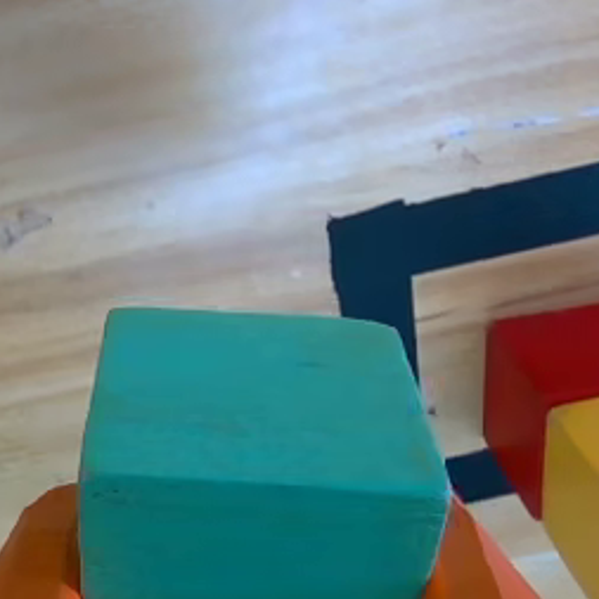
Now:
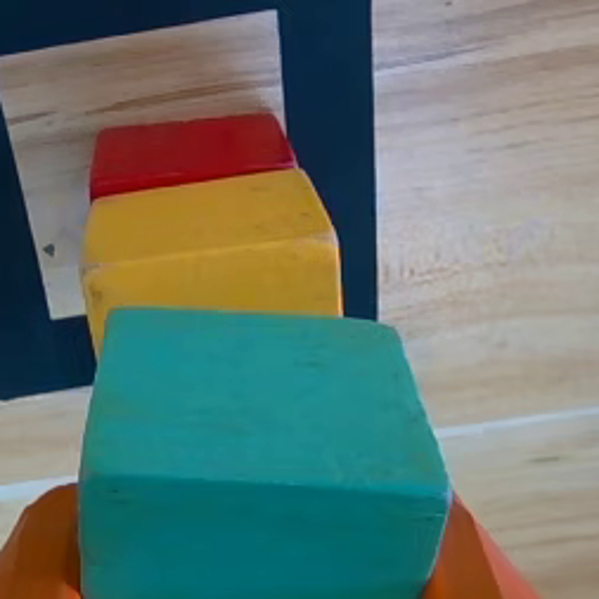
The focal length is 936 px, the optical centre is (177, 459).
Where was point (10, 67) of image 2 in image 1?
[426, 281]
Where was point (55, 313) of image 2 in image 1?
hidden
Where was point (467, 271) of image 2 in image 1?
out of view
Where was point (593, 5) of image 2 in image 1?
out of view
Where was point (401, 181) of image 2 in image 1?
out of view
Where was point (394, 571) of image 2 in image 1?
on the gripper
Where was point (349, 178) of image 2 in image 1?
out of view
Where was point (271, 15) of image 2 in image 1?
out of view
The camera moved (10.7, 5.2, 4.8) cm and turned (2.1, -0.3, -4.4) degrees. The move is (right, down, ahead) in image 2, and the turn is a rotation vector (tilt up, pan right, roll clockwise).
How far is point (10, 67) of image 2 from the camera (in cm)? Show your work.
Same point in image 1: (426, 281)
Lens distortion: small
With the camera's turn undone = (426, 281) rotated by (-2.1, 0.3, 4.4) degrees = (441, 336)
Parallax in x = 441 - 10 = 431 px
Pixels from centre = 441 - 177 = 264 px
Depth = (focal length · move right - pixels from centre · move ahead) / parallax = (936 · 10.7 - 264 · 4.8) / 431 = (10015.2 - 1267.2) / 431 = 8748 / 431 = 20.3 cm
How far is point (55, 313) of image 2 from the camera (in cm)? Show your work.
Same point in image 1: hidden, so can't triangulate
Estimated depth ≈ 23.3 cm
